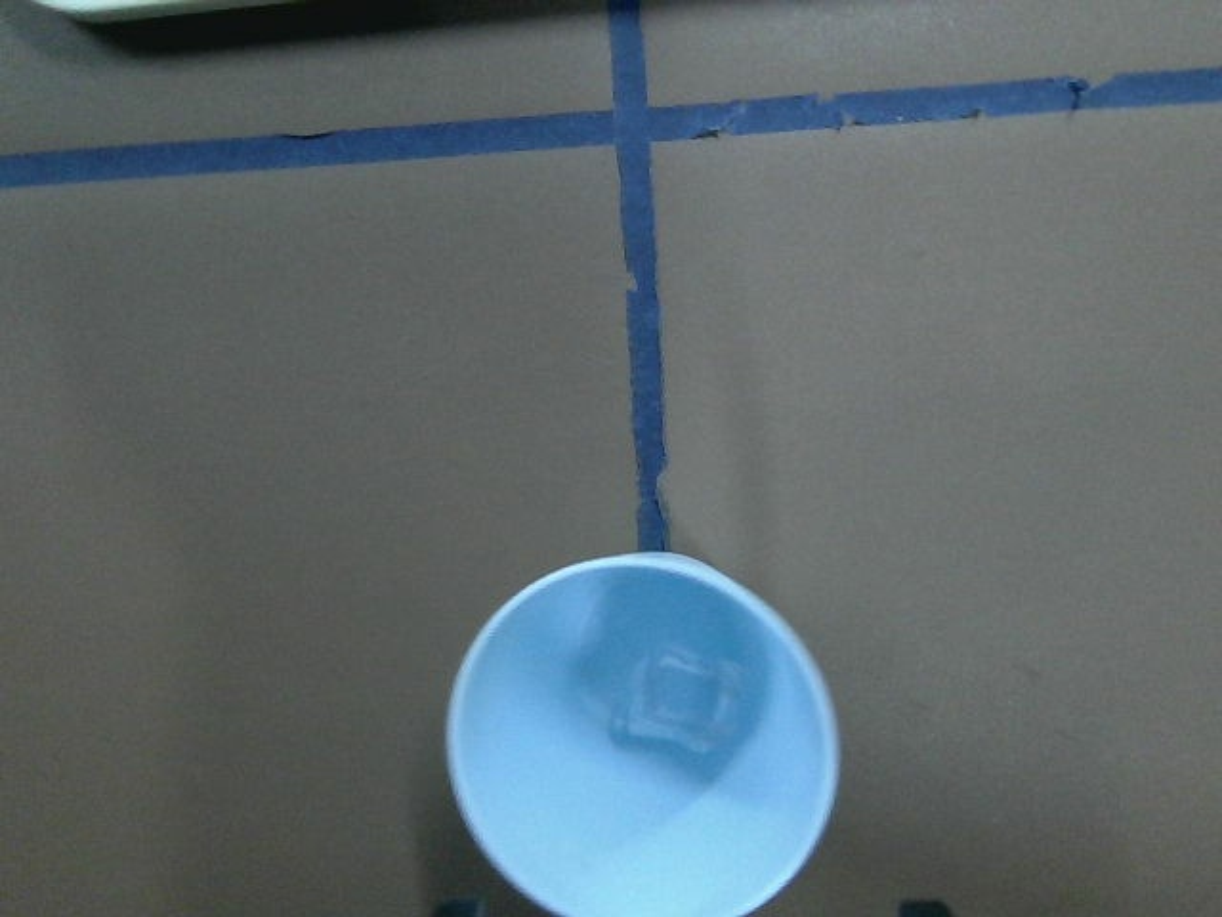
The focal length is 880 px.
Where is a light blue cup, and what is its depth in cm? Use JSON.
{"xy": [642, 744], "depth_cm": 24.3}
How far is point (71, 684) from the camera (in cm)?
26.5
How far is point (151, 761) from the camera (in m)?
0.265
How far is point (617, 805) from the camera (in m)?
0.221
